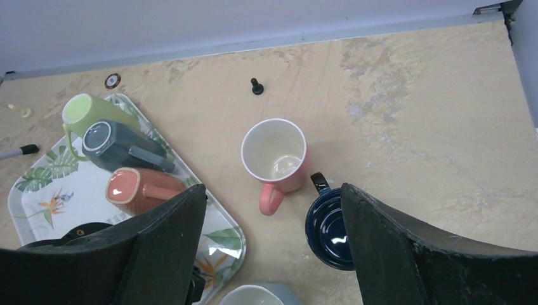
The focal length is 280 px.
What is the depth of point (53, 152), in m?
0.551
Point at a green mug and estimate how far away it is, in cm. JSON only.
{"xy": [86, 109], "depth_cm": 43.2}
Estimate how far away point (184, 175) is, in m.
0.465
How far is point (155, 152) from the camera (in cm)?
45.1
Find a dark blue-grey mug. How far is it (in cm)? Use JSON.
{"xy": [323, 225], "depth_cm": 32.0}
